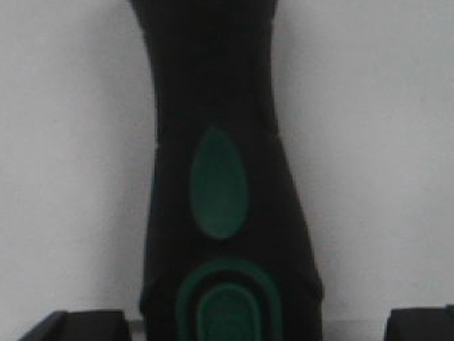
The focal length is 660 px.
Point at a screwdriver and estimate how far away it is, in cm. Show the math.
Position in the image: (231, 297)
Endpoints: (148, 222), (300, 212)
Size in the image = √((300 - 148)² + (222 - 212)²) = 152 px
Actual size ≈ 2.6 cm
Depth = focal length · actual size / size in the image = 660 · 2.6 / 152 = 11.3 cm
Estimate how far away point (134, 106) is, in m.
0.130
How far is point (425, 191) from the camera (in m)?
0.136
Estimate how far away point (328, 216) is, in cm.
13.6
